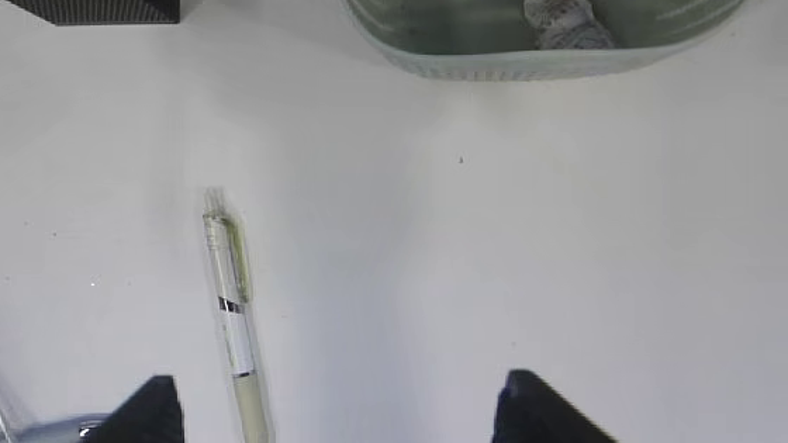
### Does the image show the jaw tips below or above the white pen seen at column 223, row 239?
The jaw tips appear below the white pen seen at column 223, row 239 in the image.

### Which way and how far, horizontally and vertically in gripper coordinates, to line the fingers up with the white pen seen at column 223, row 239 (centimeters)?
Move the gripper 5.3 centimeters to the left and 6.9 centimeters down.

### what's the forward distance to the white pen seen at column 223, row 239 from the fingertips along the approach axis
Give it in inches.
Around 8.8 inches forward.

